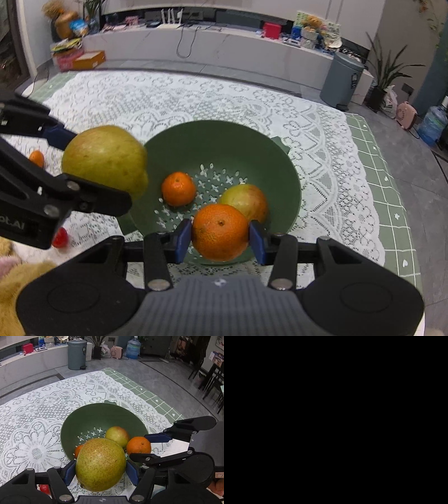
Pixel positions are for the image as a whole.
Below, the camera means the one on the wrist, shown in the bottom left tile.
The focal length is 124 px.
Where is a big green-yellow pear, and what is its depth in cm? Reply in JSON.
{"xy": [100, 464], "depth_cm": 11.8}
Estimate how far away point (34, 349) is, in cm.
122.8
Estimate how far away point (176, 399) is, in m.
1.38
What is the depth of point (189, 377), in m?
2.09
